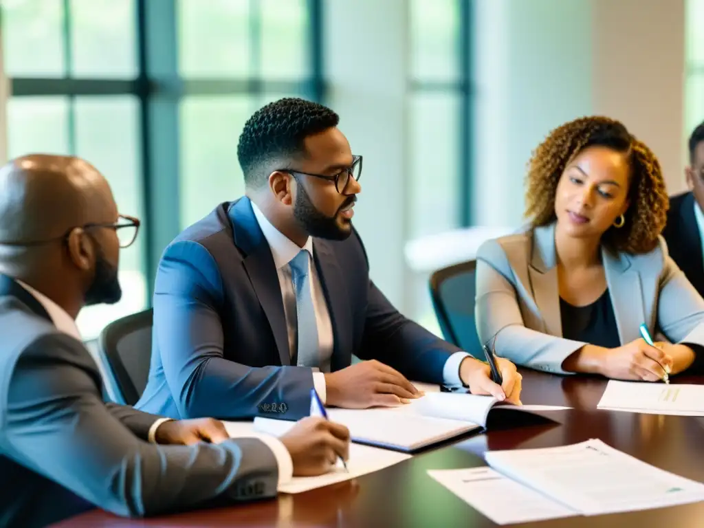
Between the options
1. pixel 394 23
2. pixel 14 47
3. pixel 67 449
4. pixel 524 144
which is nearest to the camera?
pixel 67 449

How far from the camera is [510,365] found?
8.19 feet

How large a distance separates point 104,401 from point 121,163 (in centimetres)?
285

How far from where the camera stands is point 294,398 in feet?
7.48

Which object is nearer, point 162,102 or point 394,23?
point 162,102

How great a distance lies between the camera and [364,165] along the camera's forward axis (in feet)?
18.1

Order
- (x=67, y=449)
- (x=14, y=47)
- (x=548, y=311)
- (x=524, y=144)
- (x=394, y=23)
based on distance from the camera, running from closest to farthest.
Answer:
(x=67, y=449), (x=548, y=311), (x=14, y=47), (x=394, y=23), (x=524, y=144)

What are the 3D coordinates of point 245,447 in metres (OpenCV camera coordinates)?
(-0.19, 0.32, 1.82)

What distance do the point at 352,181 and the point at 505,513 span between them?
109 cm

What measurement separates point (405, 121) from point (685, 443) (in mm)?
3587

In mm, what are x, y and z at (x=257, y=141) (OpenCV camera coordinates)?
(-240, -311, 2625)

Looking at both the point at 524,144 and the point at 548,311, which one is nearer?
the point at 548,311

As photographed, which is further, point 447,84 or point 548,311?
point 447,84

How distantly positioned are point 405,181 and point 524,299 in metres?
2.55

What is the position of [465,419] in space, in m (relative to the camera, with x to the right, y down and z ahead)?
(0.25, 0.34, 2.26)

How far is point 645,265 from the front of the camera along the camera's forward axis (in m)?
3.23

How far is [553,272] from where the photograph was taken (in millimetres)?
3174

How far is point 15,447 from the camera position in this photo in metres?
1.65

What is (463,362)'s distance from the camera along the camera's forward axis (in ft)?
8.68

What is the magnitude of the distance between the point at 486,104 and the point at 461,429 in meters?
5.08

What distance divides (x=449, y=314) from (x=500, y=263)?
27 cm

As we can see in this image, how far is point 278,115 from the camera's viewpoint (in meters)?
2.59

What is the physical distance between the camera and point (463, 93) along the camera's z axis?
708 cm
